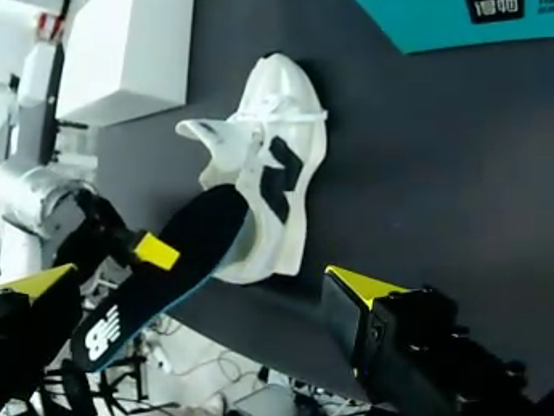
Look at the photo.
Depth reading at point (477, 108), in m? Looks like 0.301m.
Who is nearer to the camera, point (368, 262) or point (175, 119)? Should be point (368, 262).
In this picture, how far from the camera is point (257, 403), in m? It's 1.102m away.
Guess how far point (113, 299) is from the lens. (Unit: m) Looks like 0.316m.
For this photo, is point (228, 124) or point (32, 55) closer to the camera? It's point (228, 124).
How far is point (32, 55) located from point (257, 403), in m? About 1.938m, straight-line.
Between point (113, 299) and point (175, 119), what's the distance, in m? Around 0.396m, point to point.
